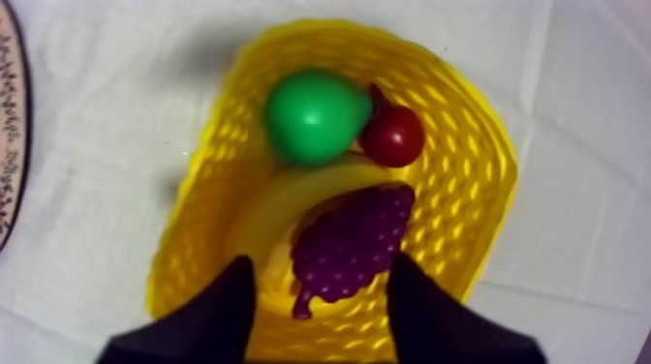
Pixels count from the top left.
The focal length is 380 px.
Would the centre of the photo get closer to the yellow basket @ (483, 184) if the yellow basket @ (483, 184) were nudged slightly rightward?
No.

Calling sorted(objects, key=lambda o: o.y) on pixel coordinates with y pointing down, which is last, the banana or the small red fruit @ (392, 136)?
The banana.

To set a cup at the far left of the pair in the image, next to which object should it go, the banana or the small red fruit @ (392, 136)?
The banana.

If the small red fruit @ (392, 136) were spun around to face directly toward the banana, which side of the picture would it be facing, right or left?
Left.

